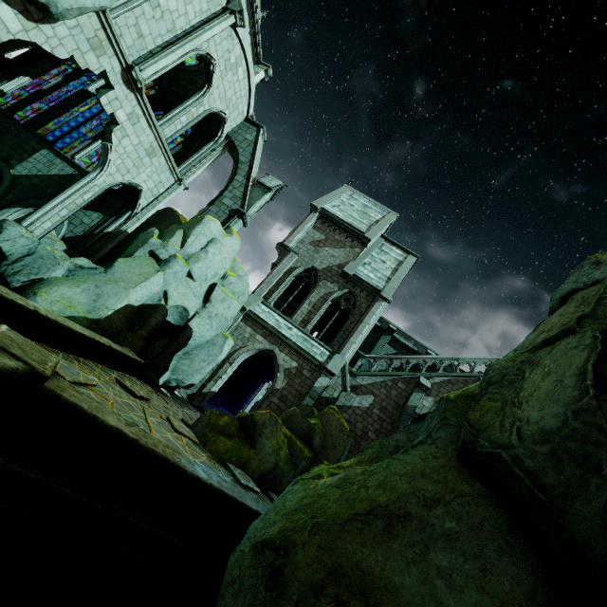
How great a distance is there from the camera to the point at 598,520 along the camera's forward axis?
7.84 feet

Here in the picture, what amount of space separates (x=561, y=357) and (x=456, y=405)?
1764 millimetres

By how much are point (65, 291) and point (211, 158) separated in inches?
454

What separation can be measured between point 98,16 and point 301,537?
1635cm

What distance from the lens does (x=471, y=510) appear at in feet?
11.1

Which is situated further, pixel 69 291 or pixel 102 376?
pixel 69 291

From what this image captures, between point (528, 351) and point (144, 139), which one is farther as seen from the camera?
point (144, 139)

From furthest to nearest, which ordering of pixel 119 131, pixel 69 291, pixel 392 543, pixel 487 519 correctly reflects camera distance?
pixel 119 131 > pixel 69 291 > pixel 392 543 > pixel 487 519

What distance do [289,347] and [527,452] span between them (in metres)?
15.9

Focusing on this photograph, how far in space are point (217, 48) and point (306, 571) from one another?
66.8 feet

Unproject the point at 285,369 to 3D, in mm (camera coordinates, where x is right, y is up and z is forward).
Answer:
(-1110, -3957, 18219)

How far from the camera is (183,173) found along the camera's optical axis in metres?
17.9

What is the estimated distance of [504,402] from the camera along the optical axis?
13.5 feet

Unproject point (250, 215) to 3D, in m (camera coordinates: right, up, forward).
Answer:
(-3.10, 5.17, 17.88)

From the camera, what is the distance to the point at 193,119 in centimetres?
1650

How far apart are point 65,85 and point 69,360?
23.5m

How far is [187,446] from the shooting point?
8898 mm

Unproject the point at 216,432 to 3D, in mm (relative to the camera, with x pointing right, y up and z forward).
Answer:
(-3161, -4681, 11055)

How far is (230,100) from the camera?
17922 millimetres

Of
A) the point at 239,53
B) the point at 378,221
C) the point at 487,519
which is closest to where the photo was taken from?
the point at 487,519

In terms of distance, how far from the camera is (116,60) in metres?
11.8

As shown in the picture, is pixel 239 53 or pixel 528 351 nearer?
pixel 528 351

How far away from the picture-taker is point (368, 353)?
22.8m
